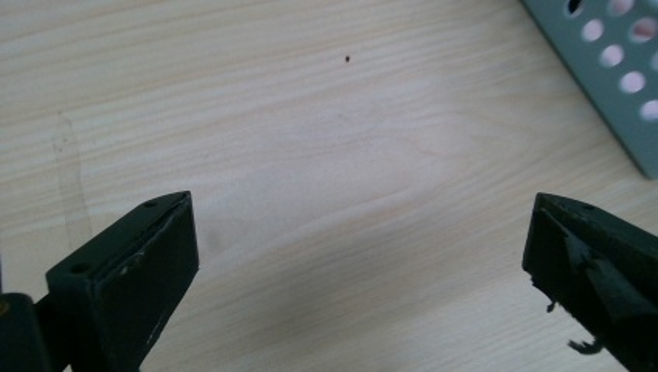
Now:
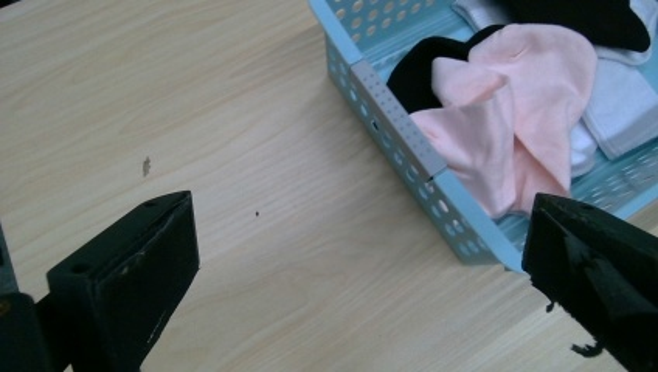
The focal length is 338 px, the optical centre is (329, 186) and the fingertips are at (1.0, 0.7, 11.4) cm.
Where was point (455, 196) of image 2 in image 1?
out of view
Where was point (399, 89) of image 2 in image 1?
out of view
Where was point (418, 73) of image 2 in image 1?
out of view
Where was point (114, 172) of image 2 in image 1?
out of view
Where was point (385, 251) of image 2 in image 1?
[528, 140]
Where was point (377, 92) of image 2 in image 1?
out of view
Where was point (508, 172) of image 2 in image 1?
out of view
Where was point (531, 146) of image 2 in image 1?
out of view
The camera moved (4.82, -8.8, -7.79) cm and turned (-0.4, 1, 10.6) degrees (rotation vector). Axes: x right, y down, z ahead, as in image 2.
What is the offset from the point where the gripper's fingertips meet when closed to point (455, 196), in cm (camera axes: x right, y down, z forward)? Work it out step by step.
Same point in image 1: out of view, so can't triangulate
Estimated depth ≈ 17.0 cm
Right of the camera = (x - centre x) · depth / focal length = (455 - 329) · 17.0 / 338 = 6.3 cm
Down from the camera = (y - centre y) · depth / focal length = (196 - 186) · 17.0 / 338 = 0.5 cm
From the fingertips = (right, down, depth) - fingertips = (6.3, 0.5, 17.0) - (1.0, 0.7, 11.4) = (5.3, -0.2, 5.6) cm
Between the fingers? no
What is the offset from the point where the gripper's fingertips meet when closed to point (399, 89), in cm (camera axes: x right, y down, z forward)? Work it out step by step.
Same point in image 1: out of view, so can't triangulate
Estimated depth ≈ 27.3 cm
Right of the camera = (x - centre x) · depth / focal length = (399 - 329) · 27.3 / 338 = 5.7 cm
Down from the camera = (y - centre y) · depth / focal length = (89 - 186) · 27.3 / 338 = -7.8 cm
From the fingertips = (right, down, depth) - fingertips = (5.7, -7.8, 27.3) - (1.0, 0.7, 11.4) = (4.7, -8.5, 15.9) cm
Between the fingers? no
